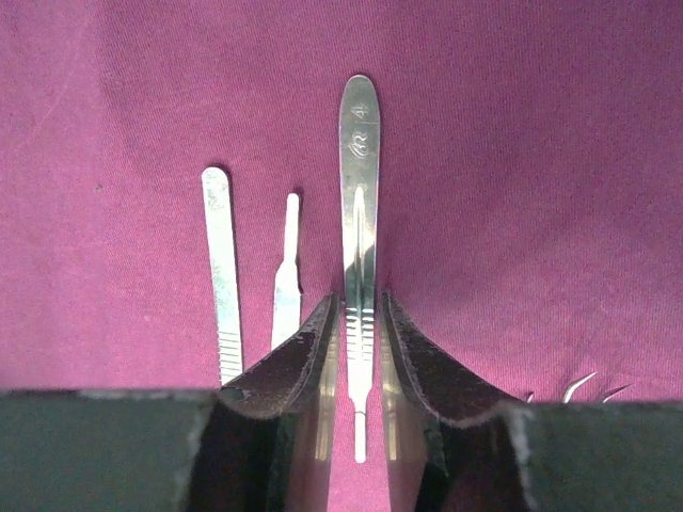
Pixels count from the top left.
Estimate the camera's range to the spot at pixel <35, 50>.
The spot at pixel <35, 50> lies at roughly 6 in from the camera.
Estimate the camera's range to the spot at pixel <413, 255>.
The spot at pixel <413, 255> lies at roughly 6 in from the camera.
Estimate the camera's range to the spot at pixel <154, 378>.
The spot at pixel <154, 378> lies at roughly 7 in from the camera.
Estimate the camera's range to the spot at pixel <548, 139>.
The spot at pixel <548, 139> lies at roughly 5 in from the camera.
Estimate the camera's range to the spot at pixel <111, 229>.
The spot at pixel <111, 229> lies at roughly 6 in from the camera.
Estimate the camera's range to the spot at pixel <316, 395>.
The spot at pixel <316, 395> lies at roughly 3 in from the camera.
